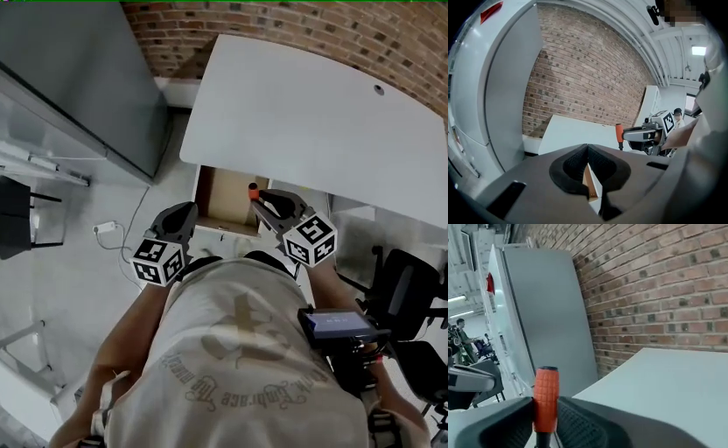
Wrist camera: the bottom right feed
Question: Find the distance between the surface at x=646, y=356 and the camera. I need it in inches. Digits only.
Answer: 27

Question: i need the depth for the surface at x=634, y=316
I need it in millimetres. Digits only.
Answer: 789

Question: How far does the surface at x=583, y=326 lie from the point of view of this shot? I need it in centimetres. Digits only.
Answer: 94

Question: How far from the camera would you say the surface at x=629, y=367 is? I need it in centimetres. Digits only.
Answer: 60

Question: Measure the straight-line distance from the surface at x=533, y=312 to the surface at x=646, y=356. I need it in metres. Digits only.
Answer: 0.66

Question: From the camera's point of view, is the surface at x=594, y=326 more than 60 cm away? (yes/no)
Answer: Yes

